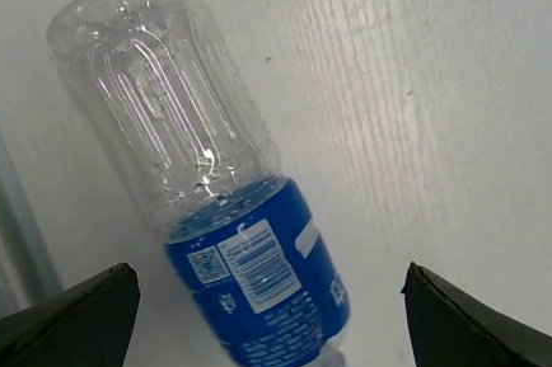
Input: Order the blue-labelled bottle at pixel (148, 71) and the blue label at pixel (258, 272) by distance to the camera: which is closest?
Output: The blue label.
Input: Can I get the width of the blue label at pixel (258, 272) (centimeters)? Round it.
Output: 6 cm.
